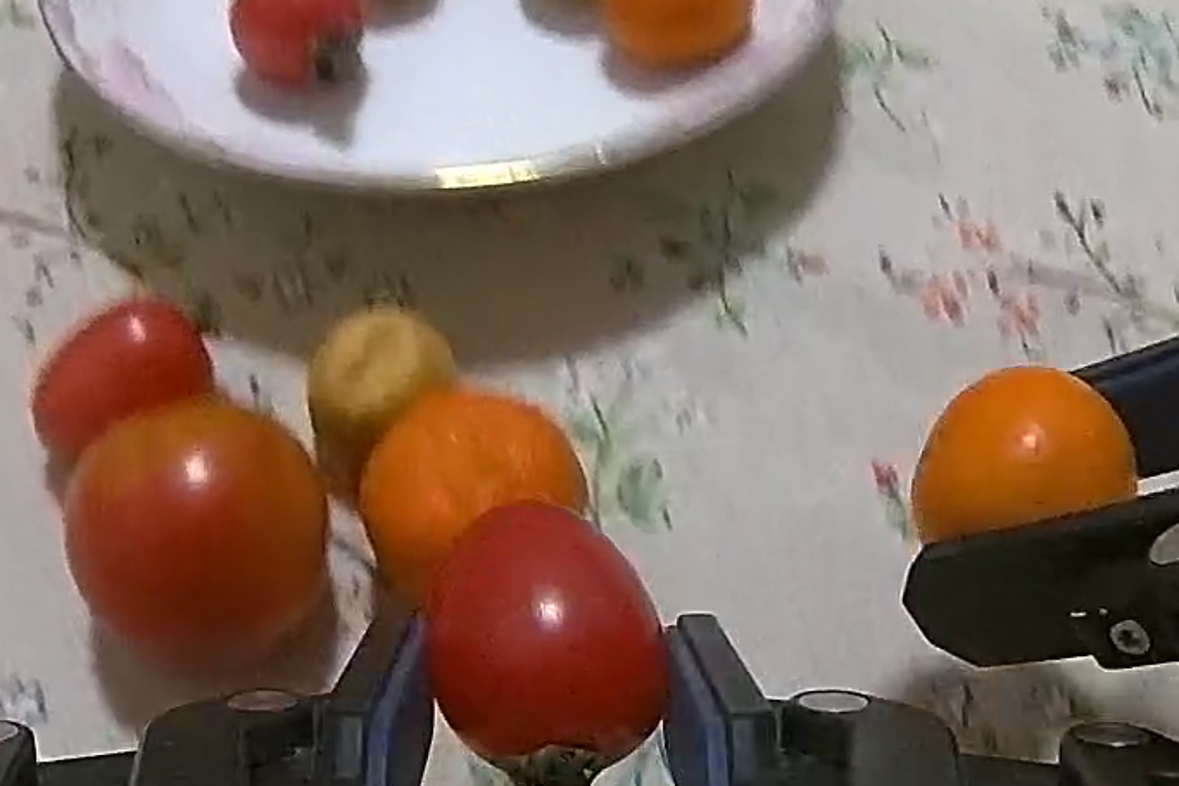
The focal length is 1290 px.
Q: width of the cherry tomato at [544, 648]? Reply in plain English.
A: The cherry tomato at [544, 648] is approximately 1.2 inches in width.
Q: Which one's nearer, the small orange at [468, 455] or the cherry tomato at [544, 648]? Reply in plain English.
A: Between the small orange at [468, 455] and the cherry tomato at [544, 648], the lens is nearest to the cherry tomato.
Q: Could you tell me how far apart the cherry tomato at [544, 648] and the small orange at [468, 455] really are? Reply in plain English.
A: Straight-line distance, the cherry tomato at [544, 648] to the small orange at [468, 455]: 2.4 inches.
